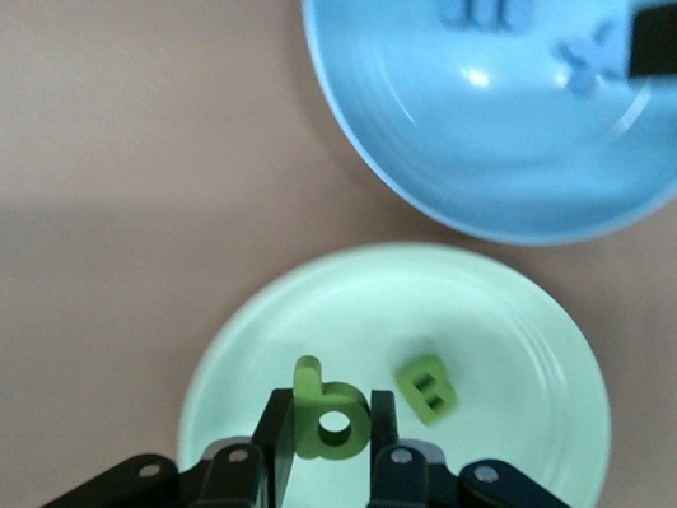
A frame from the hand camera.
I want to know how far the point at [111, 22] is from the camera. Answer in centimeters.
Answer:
That's 21.3 cm.
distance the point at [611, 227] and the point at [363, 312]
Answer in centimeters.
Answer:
Best guess: 11.7 cm.
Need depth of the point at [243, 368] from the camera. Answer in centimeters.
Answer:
I'd say 22.5 cm.
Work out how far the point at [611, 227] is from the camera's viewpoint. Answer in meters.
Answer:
Estimated at 0.211 m.
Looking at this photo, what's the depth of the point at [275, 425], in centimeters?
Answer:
It's 14.2 cm away.
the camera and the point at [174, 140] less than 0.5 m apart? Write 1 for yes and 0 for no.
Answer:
1
